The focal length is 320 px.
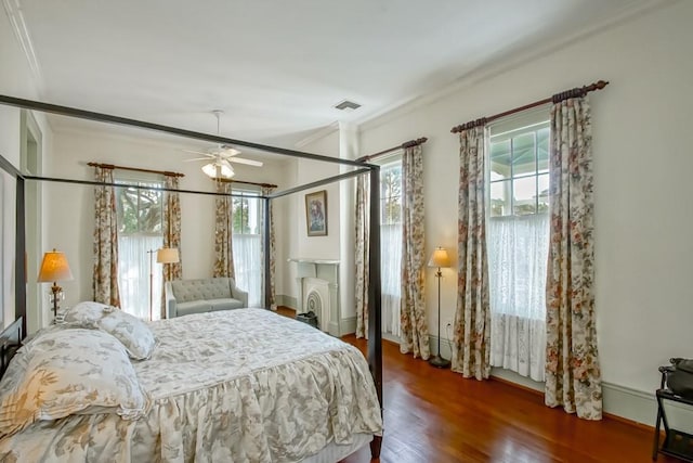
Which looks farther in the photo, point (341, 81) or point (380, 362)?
point (341, 81)

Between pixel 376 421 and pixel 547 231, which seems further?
pixel 547 231

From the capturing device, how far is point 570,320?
8.77 feet

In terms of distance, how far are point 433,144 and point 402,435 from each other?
3.01 metres

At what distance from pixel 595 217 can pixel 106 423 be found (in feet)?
11.1

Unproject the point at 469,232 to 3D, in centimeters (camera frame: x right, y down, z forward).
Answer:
(127, 1, 337)

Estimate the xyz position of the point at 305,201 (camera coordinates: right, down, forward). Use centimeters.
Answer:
(-70, -52, 559)

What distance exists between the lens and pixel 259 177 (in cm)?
652

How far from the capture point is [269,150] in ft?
5.94

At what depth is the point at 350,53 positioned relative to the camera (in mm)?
2941

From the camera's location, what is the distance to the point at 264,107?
4.13m

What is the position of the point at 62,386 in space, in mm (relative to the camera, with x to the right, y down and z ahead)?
(-1136, 619, 1298)

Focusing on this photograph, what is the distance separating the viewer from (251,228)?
632 cm

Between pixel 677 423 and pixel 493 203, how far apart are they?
211 cm

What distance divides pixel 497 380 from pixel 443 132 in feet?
8.90

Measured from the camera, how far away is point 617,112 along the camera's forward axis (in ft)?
8.29

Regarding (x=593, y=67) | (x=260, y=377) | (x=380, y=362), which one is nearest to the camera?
(x=260, y=377)

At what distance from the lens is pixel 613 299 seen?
2551 millimetres

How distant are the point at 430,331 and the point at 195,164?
478 centimetres

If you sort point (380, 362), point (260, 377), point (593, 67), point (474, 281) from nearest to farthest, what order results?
point (260, 377) < point (380, 362) < point (593, 67) < point (474, 281)

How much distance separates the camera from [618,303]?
8.28ft

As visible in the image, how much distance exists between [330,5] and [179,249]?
452 centimetres

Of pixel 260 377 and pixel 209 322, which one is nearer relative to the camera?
pixel 260 377
